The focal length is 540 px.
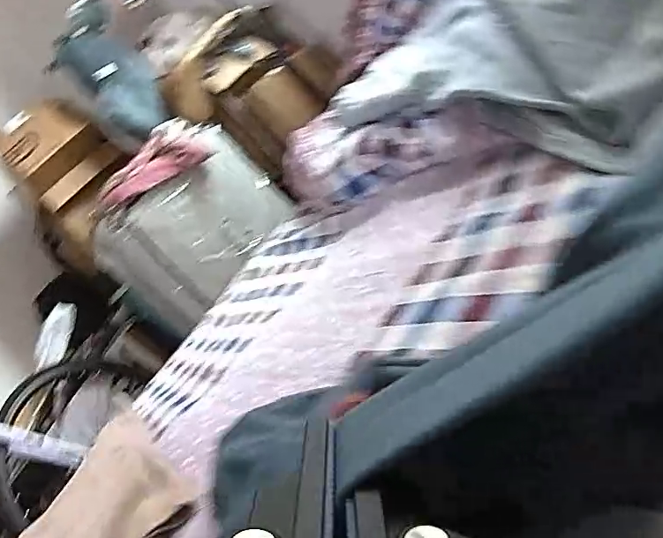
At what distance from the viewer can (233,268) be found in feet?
4.42

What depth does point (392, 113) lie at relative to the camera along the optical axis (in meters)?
0.64

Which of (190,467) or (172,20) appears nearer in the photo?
(190,467)

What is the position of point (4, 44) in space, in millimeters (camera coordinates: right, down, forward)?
(-1382, -971, 1871)

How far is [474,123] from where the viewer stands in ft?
1.69

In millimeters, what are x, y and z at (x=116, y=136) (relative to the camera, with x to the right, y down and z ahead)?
(-628, -393, 1477)

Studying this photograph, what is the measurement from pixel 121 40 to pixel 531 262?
175.2 centimetres

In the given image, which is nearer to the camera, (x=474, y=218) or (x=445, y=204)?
(x=474, y=218)

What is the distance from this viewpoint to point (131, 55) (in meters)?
1.59

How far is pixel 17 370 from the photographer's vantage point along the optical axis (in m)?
1.68

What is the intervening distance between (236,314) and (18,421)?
1.02 m

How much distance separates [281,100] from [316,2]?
1.096 feet

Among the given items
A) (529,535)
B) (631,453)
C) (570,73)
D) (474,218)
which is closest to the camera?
(631,453)

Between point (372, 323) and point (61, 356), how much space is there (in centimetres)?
139.0

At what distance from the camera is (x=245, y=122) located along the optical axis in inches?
57.45

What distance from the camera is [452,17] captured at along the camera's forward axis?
2.051 feet

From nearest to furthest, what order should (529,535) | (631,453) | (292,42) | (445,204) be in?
1. (631,453)
2. (529,535)
3. (445,204)
4. (292,42)

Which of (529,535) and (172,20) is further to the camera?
(172,20)

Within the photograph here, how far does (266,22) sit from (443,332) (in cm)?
146.6

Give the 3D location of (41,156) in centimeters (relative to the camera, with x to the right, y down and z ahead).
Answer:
(-90.1, -35.9, 150.1)

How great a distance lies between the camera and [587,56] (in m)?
0.39

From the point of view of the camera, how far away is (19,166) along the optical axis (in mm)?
1482

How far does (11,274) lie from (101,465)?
1.52 meters
